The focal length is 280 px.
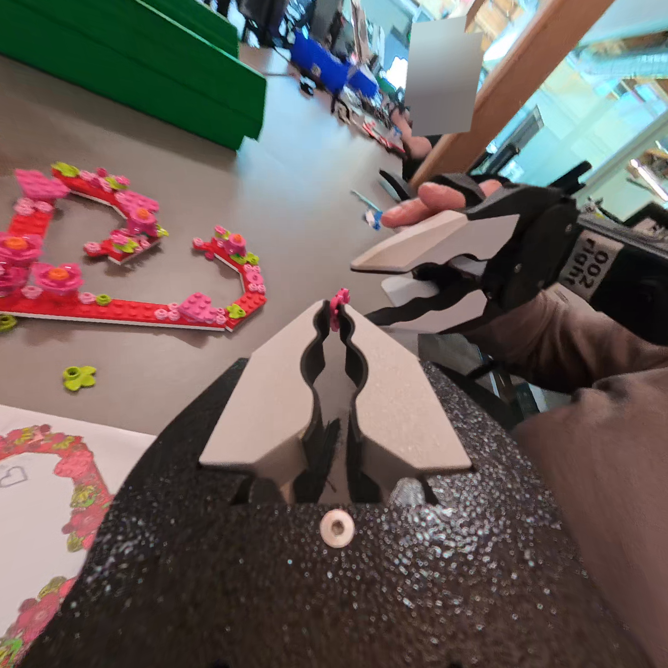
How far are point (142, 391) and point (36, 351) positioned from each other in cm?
5.7

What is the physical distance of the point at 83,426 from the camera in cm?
14.8

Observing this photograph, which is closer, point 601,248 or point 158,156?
point 601,248

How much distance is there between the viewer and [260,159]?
44.9cm

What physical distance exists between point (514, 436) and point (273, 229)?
0.36 m

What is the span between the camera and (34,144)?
23.8 cm

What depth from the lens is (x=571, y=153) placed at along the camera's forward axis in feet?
12.06

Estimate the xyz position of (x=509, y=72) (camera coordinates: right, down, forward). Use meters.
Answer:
(0.715, -1.067, 1.142)

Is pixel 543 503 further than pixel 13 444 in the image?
No

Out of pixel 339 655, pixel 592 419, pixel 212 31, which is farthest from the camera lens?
pixel 212 31

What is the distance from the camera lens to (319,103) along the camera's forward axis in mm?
1110

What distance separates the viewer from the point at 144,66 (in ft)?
1.03

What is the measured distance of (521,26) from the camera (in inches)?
168.85

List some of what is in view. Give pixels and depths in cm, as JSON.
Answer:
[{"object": "green box", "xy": [144, 72], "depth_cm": 31.8}, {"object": "instruction sheet", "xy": [36, 488], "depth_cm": 12.6}]

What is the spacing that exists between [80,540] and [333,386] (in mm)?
177

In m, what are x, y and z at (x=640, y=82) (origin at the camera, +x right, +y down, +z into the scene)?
(3.914, -3.204, 3.577)

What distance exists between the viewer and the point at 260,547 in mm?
47

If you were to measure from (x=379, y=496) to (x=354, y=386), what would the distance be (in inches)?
3.67
